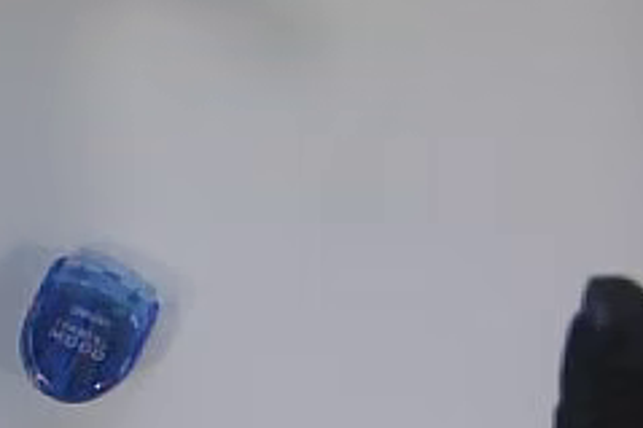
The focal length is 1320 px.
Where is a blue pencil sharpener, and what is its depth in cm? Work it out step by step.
Pixel: (95, 308)
Opposite edges: (51, 396), (118, 264)
Size in pixels = √((118 − 51)² + (396 − 264)²) = 148 px
Real size ≈ 4.4 cm
Distance from the camera = focal length × real size ÷ size in pixels = 1320 × 4.4 ÷ 148 = 39.2 cm
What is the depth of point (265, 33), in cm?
43.3
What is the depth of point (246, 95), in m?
0.43
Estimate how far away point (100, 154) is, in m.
0.42
